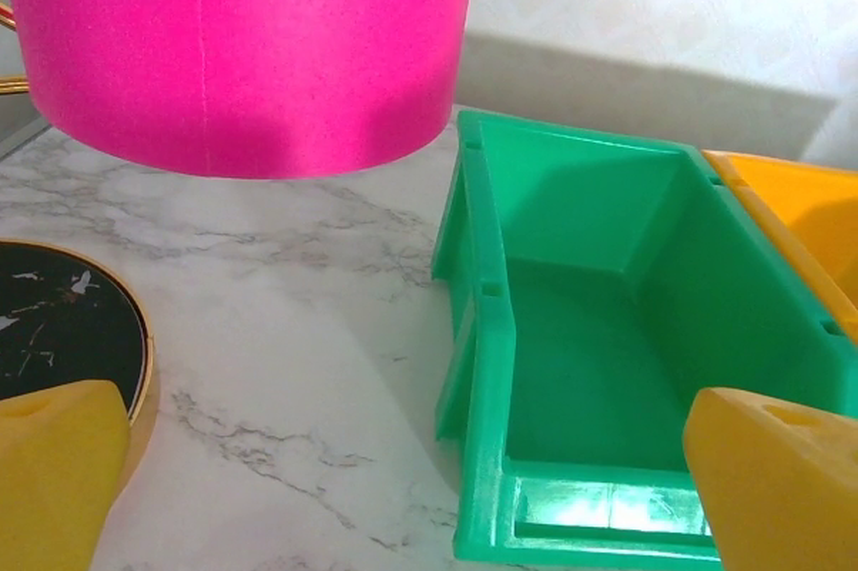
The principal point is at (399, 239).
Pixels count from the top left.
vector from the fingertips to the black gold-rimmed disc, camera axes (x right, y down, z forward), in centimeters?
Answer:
(-13.7, 0.3, 10.9)
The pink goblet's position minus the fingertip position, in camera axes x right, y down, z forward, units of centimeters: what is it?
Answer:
(-2.3, -5.9, -1.9)
